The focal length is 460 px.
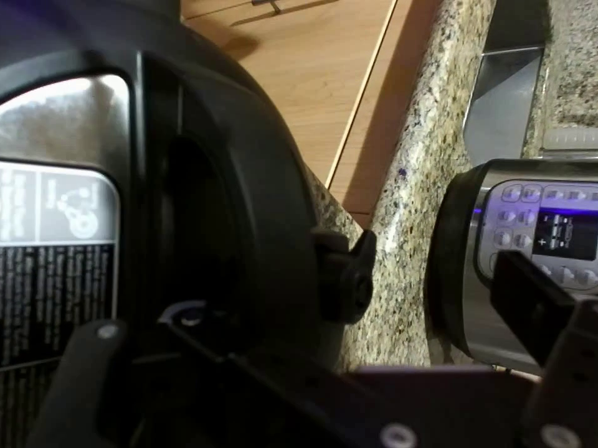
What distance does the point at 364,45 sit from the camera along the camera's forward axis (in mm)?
605

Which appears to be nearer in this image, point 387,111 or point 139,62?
point 139,62

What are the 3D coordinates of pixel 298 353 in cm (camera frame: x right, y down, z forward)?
(0.0, 2.7, 9.3)

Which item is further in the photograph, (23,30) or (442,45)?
(442,45)

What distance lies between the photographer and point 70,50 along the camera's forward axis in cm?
12.0

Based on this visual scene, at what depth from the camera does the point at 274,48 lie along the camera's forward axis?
66.2 centimetres

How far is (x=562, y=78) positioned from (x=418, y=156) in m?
0.896

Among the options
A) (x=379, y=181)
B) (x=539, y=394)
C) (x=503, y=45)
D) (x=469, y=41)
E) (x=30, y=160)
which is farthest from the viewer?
(x=503, y=45)

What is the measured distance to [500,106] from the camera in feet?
3.353

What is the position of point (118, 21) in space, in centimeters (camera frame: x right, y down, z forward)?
(-5.2, -5.8, 13.0)

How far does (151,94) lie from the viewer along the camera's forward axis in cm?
13.3

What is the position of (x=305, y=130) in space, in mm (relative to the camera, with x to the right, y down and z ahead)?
(8, -116, 570)

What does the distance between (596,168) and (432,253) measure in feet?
0.558

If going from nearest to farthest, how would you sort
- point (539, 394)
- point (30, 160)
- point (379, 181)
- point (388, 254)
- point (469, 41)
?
point (539, 394), point (30, 160), point (388, 254), point (379, 181), point (469, 41)

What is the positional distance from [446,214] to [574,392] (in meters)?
0.419

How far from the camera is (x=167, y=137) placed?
5.29 inches

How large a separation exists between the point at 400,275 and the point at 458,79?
0.249m

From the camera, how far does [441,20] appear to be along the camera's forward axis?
505 millimetres

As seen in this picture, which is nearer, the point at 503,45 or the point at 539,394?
the point at 539,394

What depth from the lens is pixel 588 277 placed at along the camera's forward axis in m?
0.378

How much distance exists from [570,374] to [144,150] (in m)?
0.119

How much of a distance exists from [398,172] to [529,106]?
0.709 m

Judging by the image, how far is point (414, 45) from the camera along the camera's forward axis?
557 mm
